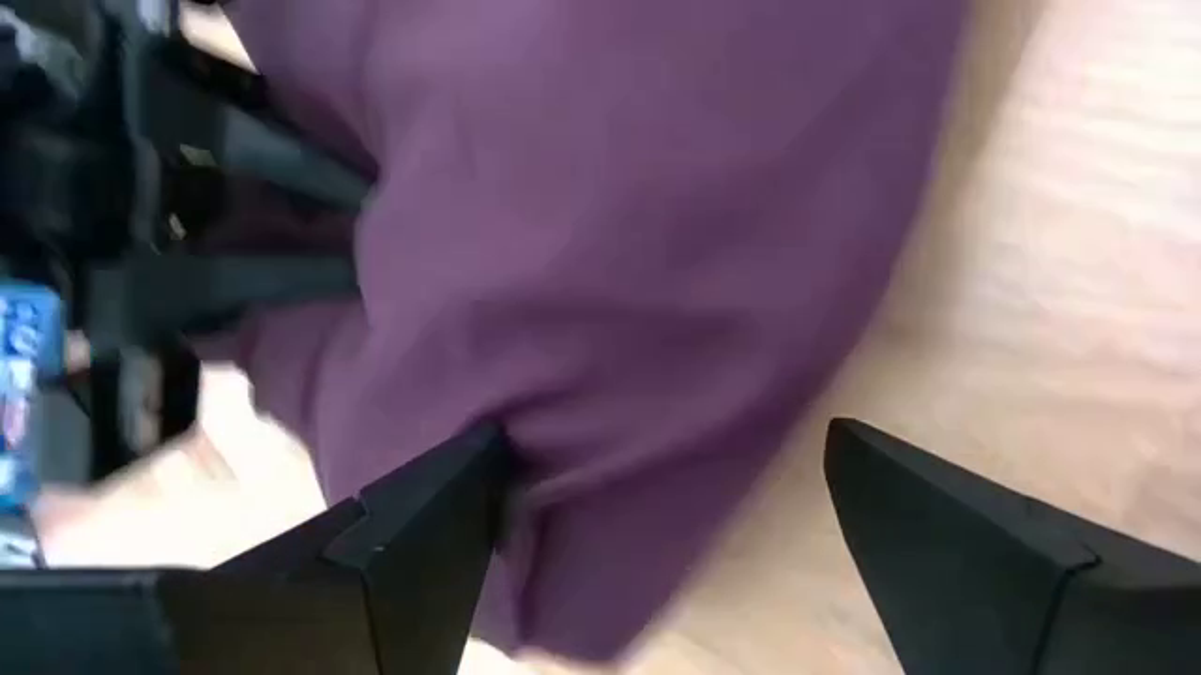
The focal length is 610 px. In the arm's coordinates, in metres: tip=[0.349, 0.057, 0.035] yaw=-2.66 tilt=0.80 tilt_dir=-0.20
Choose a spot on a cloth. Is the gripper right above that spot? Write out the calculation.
Cloth: pixel (638, 244)
Spot straight below the gripper: (695, 444)
Gap right in the picture: about -0.006 m
Gap up in the picture: about 0.038 m
Picture right, in the arm's axes = (cos(yaw), sin(yaw)) = (cos(-2.66), sin(-2.66)) = (-0.886, -0.463)
Picture up, in the arm's axes = (-sin(yaw), cos(yaw)) = (0.463, -0.886)
Move = gap right * picture right + gap up * picture up = -0.006 * (-0.886, -0.463) + 0.038 * (0.463, -0.886) = (0.023, -0.031) m
Target = tip + move = (0.349, 0.057) + (0.023, -0.031) = (0.372, 0.026) m
Distance to move = sqrt(0.023^2 + (-0.031)^2) = 0.039 m
Lined up (within 0.02 m)? 0.039 >= 0.02, so no
